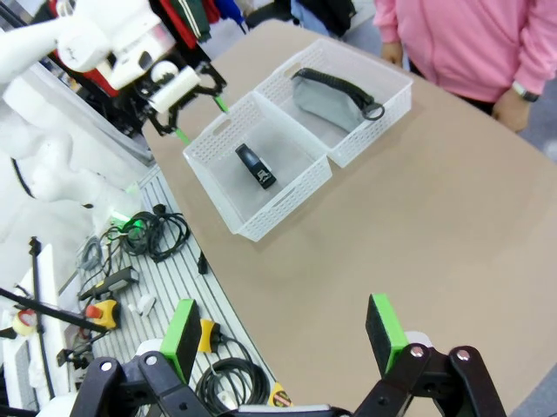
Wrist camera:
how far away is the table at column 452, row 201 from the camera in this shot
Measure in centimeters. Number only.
46.0
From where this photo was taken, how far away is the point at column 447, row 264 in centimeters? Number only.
42.4
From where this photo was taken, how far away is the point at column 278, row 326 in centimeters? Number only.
50.0
